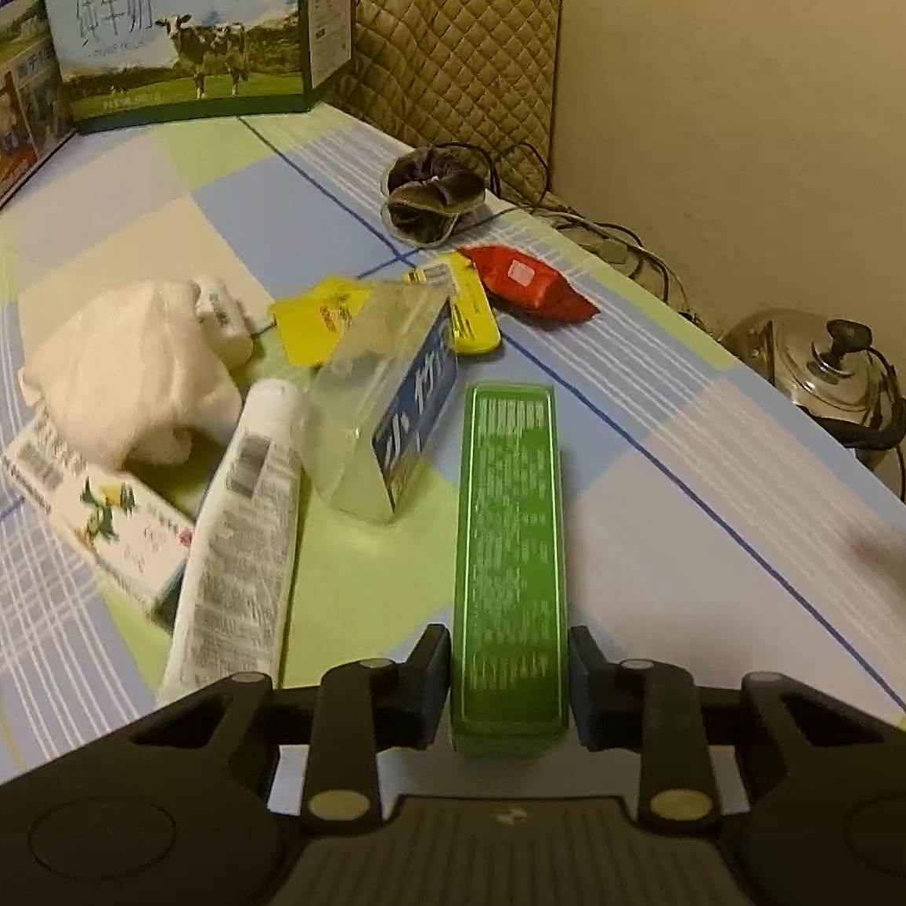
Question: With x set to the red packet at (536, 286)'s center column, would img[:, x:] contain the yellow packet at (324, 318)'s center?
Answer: no

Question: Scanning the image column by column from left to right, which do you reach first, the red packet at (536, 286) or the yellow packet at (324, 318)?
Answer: the yellow packet

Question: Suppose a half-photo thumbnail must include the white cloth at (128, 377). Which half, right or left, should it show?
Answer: left

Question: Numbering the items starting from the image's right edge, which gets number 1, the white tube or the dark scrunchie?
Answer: the dark scrunchie

